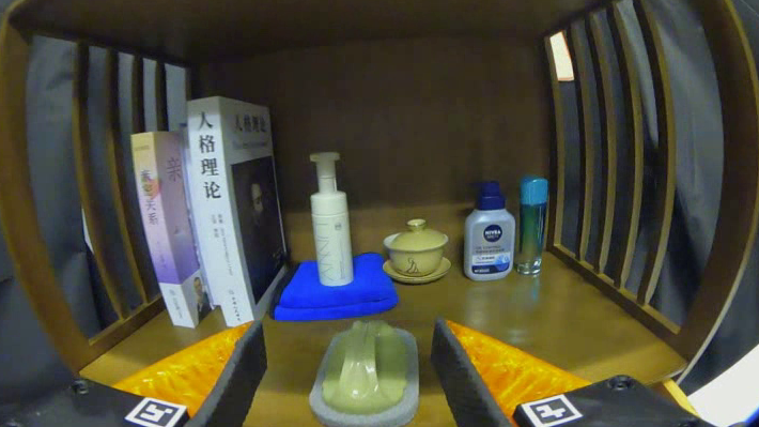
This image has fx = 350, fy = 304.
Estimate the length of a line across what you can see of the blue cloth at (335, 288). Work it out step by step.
Real size ≈ 12.4 cm
Opposite edges: (280, 297), (391, 280)
Size in the image = sqrt((391 - 280)^2 + (297 - 280)^2) = 112 px
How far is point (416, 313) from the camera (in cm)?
34.5
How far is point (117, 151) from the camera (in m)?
0.314
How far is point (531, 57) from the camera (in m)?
0.432
